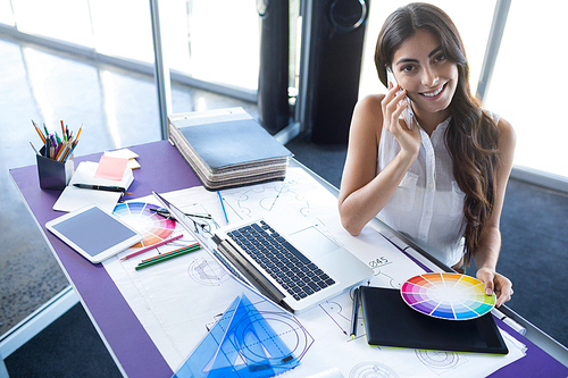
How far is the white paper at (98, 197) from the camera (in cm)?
125.0
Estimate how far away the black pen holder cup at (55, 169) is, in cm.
125.0
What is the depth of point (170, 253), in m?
1.045
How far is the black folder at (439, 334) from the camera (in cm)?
84.6
